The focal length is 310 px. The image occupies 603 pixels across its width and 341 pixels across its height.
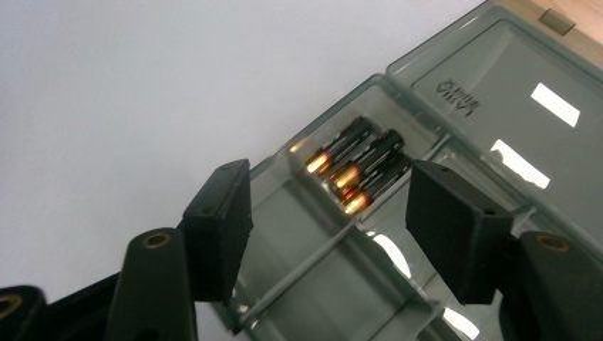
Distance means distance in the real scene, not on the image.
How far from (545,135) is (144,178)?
250mm

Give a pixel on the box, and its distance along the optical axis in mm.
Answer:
(313, 262), 167 mm

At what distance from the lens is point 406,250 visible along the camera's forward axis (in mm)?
170

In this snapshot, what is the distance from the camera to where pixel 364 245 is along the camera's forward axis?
6.61 inches

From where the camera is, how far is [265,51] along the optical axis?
223mm

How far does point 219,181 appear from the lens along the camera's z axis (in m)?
0.088

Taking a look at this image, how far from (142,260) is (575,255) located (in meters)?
0.087

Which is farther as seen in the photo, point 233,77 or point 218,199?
point 233,77

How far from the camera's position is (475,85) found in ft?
0.643

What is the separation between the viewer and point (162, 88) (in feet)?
0.707

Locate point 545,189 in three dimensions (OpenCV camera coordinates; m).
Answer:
(0.142, 0.011, 0.178)

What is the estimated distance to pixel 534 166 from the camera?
18.2cm

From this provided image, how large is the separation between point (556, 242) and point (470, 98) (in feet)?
0.453

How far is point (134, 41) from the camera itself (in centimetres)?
23.1

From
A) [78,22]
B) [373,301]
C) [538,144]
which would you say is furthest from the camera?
[78,22]

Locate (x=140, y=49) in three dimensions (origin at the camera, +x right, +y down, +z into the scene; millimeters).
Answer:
(-119, -90, 228)

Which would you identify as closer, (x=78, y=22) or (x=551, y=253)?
(x=551, y=253)
